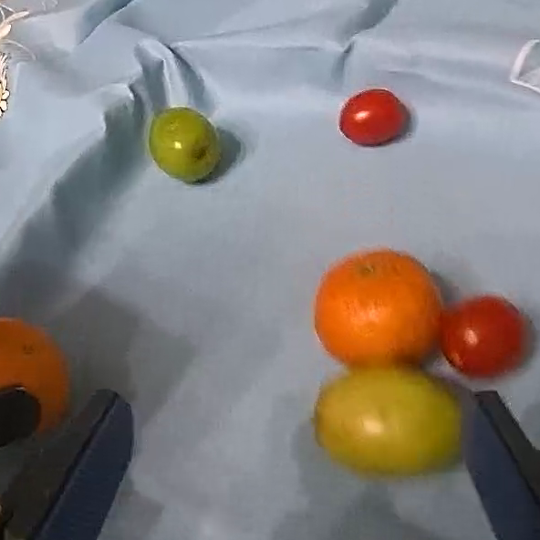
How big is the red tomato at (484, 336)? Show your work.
True size: about 2.5 cm
Edges: (484, 295), (484, 376)
Apparent size = 376 - 295 = 81 px
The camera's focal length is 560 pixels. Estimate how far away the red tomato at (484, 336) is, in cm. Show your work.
Depth = focal length * true size / apparent size = 560 * 2.5 / 81 = 17.3 cm
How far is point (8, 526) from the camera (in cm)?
6.8
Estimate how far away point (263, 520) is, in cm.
16.3
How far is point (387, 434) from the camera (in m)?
0.146
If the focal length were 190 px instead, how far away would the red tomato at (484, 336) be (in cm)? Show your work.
Depth = focal length * true size / apparent size = 190 * 2.5 / 81 = 5.9 cm
